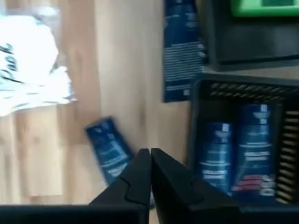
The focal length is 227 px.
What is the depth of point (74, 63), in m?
0.21
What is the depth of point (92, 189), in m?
0.22
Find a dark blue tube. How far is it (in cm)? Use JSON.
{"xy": [108, 153], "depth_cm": 19.8}
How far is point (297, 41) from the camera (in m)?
0.21
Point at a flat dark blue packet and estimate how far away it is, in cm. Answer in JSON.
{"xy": [182, 51], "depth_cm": 19.6}
